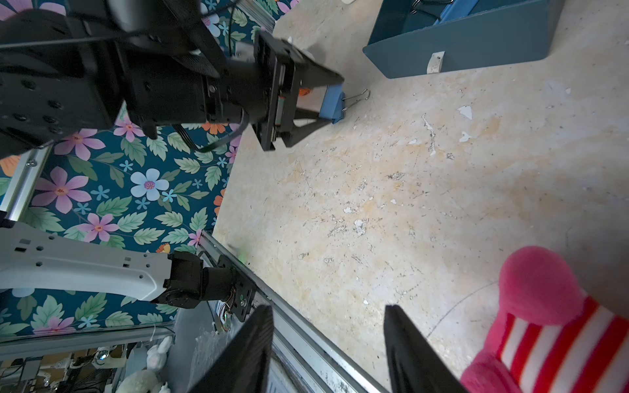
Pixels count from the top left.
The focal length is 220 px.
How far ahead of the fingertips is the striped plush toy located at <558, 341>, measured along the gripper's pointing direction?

12 millimeters from the fingertips.

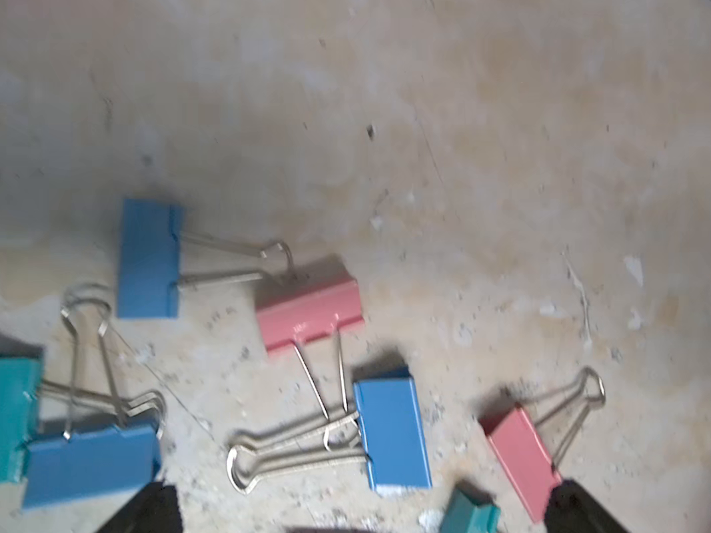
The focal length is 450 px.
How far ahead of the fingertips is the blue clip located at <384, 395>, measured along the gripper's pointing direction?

103 millimeters from the fingertips.

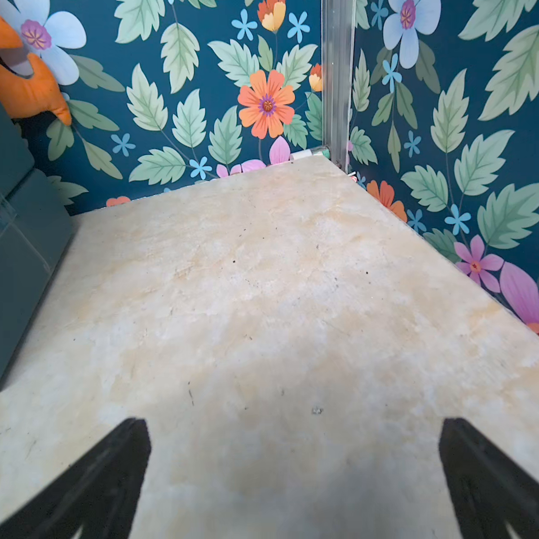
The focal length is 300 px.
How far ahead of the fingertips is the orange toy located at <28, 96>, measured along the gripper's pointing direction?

294 millimeters from the fingertips.

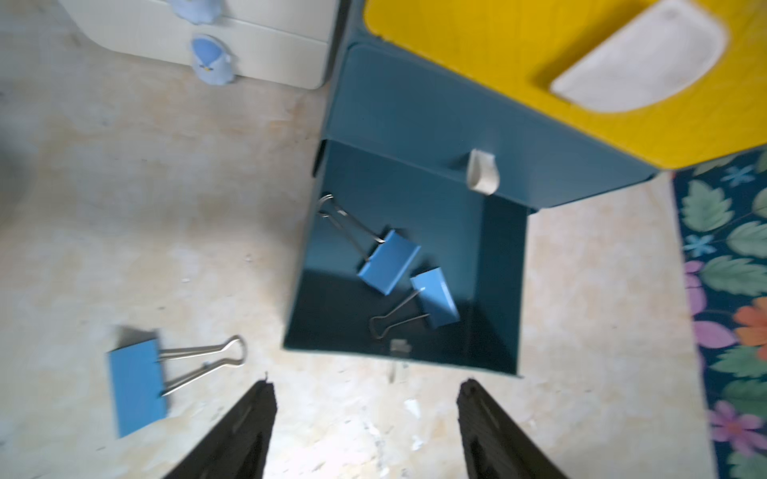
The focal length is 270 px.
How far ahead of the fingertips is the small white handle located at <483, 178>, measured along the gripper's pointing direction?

89 millimeters from the fingertips.

